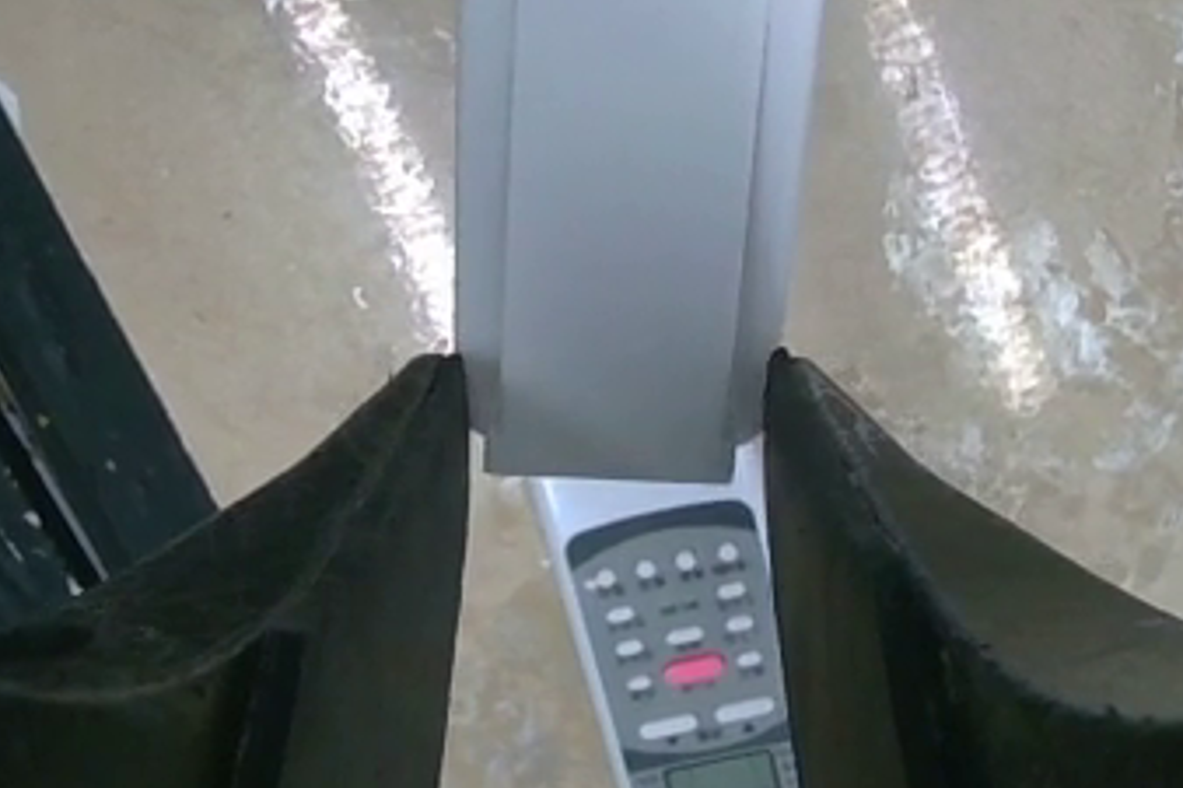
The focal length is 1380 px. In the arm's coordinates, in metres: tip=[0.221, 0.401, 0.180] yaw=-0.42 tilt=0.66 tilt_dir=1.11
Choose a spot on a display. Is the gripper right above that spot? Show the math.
Display: at (722, 786)
Where the gripper would land: (616, 379)
Gap right in the image ~ 0.028 m
Gap up in the image ~ -0.161 m
Image right, in the arm's axes = (cos(yaw), sin(yaw)) = (cos(-0.42), sin(-0.42)) = (0.913, -0.408)
Image up, in the arm's axes = (-sin(yaw), cos(yaw)) = (0.408, 0.913)
Move = gap right * image right + gap up * image up = 0.028 * (0.913, -0.408) + (-0.161) * (0.408, 0.913) = (-0.040, -0.158) m
Target = tip + move = (0.221, 0.401) + (-0.040, -0.158) = (0.181, 0.243) m
Length of the move = sqrt((-0.040)**2 + (-0.158)**2) = 0.163 m
Lined up (within 0.02 m)? 0.163 >= 0.02, so no
